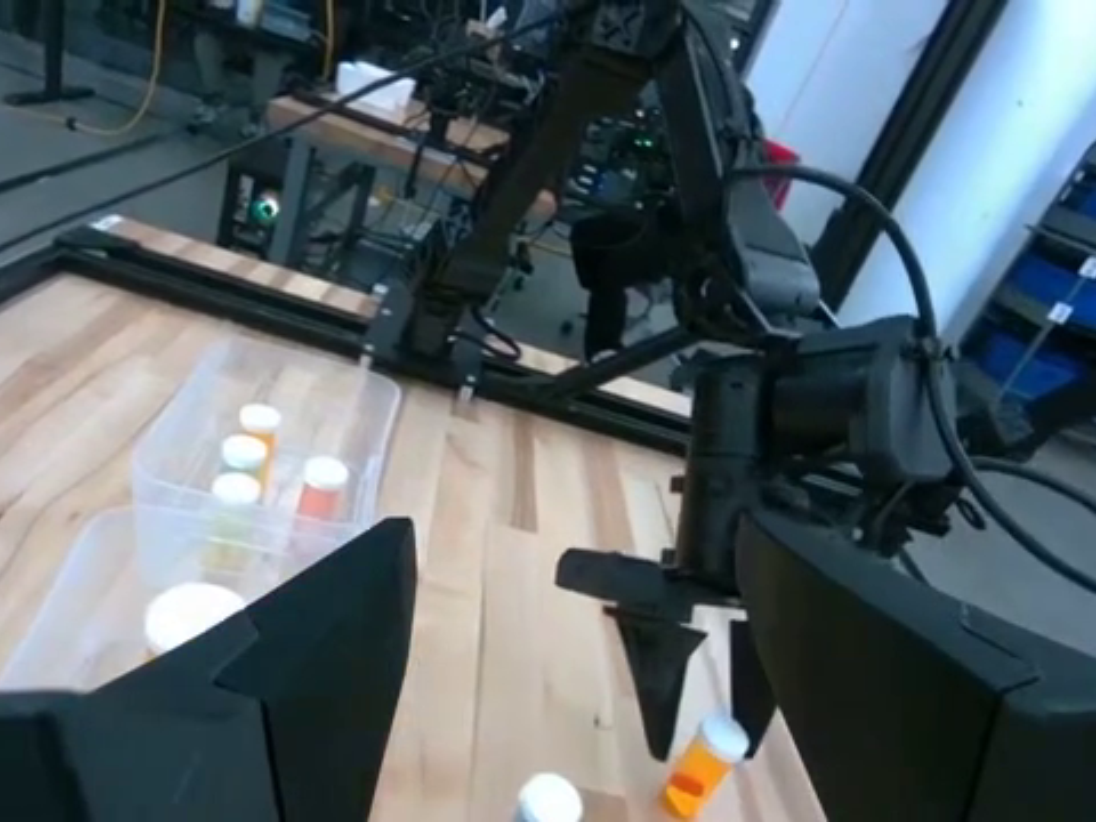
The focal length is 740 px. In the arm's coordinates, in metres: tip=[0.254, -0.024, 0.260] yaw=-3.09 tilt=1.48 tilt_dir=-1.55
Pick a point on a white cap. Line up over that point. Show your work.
White cap: pixel (190, 606)
Where the gripper would land: below the picture
Gap right in the picture ~ -0.094 m
Gap up in the picture ~ 0.174 m
Picture right, in the arm's axes = (cos(yaw), sin(yaw)) = (cos(-3.09), sin(-3.09)) = (-0.999, -0.052)
Picture up, in the arm's axes = (-sin(yaw), cos(yaw)) = (0.052, -0.999)
Move = gap right * picture right + gap up * picture up = -0.094 * (-0.999, -0.052) + 0.174 * (0.052, -0.999) = (0.103, -0.169) m
Goal = tip + move = (0.254, -0.024) + (0.103, -0.169) = (0.357, -0.193) m
Distance to move = sqrt(0.103**2 + (-0.169)**2) = 0.198 m
Lined up to begin with (within 0.02 m)? 0.198 >= 0.02, so no
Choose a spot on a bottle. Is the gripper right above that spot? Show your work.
Bottle: pixel (718, 750)
Where the gripper would land: below the picture
Gap right in the picture ~ 0.185 m
Gap up in the picture ~ 0.188 m
Picture right, in the arm's axes = (cos(yaw), sin(yaw)) = (cos(-3.09), sin(-3.09)) = (-0.999, -0.052)
Picture up, in the arm's axes = (-sin(yaw), cos(yaw)) = (0.052, -0.999)
Move = gap right * picture right + gap up * picture up = 0.185 * (-0.999, -0.052) + 0.188 * (0.052, -0.999) = (-0.175, -0.197) m
Goal = tip + move = (0.254, -0.024) + (-0.175, -0.197) = (0.079, -0.221) m
Distance to move = sqrt((-0.175)**2 + (-0.197)**2) = 0.264 m
Lined up (within 0.02 m)? 0.264 >= 0.02, so no
